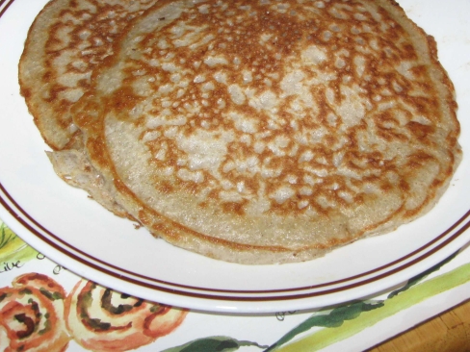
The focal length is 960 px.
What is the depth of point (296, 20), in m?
0.46
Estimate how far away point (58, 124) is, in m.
0.45
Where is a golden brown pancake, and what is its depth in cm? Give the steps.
Position in the image: (271, 117)
Endpoints: (80, 126), (456, 109)
Size in pixels = √((456 - 80)² + (126 - 109)²) = 376 px
Physical size ≈ 17.2 cm
Distance = focal length · physical size / size in pixels = 960 · 17.2 / 376 = 43.9 cm
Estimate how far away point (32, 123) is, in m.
0.46
